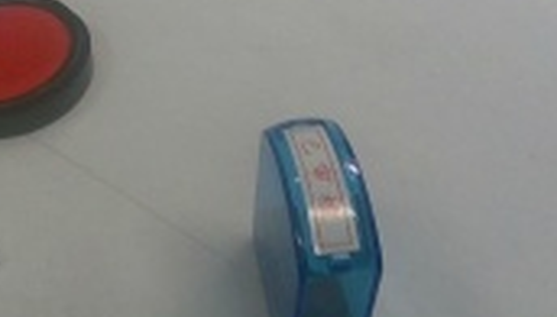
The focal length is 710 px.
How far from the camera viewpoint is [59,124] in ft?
0.828

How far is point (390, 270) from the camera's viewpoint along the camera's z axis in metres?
0.219

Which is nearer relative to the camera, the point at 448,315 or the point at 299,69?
the point at 448,315

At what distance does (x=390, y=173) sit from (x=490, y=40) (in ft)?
0.261

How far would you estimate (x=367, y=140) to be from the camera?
25.4 cm

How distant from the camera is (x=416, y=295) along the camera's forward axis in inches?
8.42

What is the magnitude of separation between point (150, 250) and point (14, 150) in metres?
0.068

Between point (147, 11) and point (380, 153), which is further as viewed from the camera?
point (147, 11)

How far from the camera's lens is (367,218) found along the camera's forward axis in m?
0.164

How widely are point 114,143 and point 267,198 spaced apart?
0.265 feet

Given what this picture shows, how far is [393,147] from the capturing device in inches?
9.93

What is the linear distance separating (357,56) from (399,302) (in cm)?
10.7

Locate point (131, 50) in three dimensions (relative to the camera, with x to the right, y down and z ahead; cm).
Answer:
(-5.9, -4.3, 28.1)

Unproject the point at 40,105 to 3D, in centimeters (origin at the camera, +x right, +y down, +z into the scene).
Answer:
(-8.4, -1.9, 24.3)

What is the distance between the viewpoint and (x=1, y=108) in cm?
23.9

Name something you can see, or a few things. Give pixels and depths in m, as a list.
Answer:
- small blue stamp [318,244]: 0.160 m
- white worktop [484,27]: 0.295 m

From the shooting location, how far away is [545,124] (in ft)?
0.861

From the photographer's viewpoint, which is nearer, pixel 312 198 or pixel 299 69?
pixel 312 198
